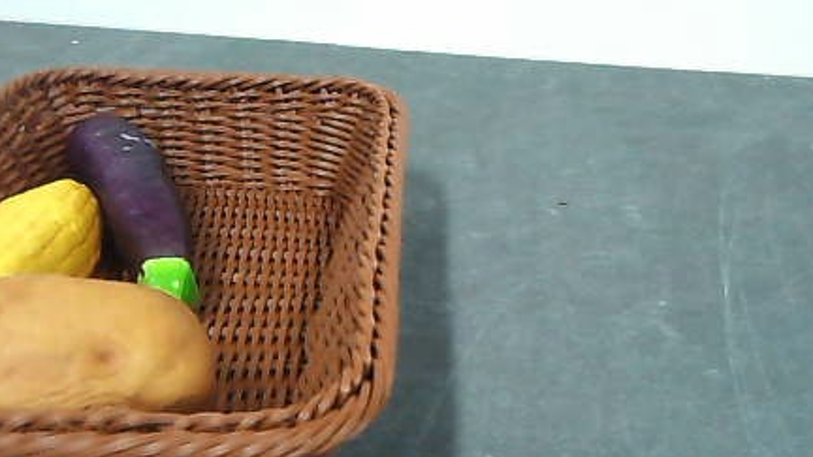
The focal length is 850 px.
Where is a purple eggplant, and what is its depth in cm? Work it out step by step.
Position in the image: (134, 198)
Endpoints: (109, 230), (176, 193)
Apparent span = √((176 − 109)² + (230 − 193)²) = 77 px
Actual span ≈ 3.1 cm
Depth = focal length × actual span ÷ apparent span = 850 × 3.1 ÷ 77 = 34.2 cm
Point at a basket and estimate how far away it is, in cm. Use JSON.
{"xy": [317, 256], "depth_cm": 40.0}
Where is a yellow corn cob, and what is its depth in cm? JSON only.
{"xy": [2, 249], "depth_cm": 29.9}
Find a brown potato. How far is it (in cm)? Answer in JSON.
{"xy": [47, 350], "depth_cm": 23.7}
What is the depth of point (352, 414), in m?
0.230
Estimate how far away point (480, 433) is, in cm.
32.4
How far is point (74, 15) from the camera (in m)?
0.698
